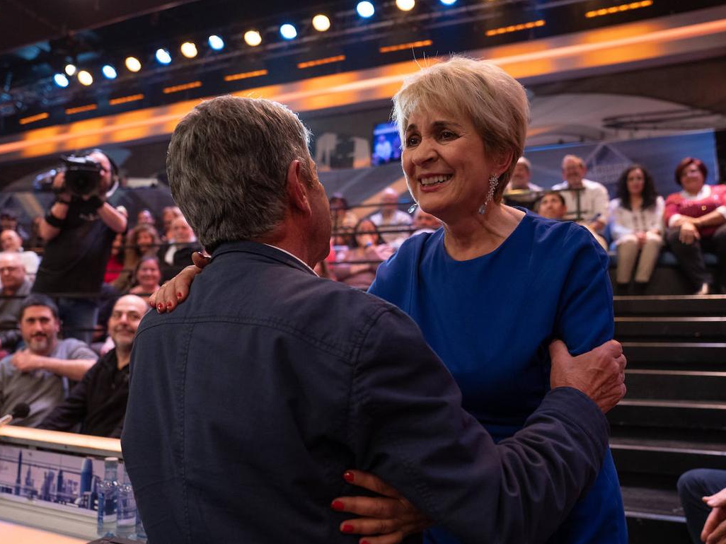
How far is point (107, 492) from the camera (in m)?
1.96
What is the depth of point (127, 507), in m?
1.95
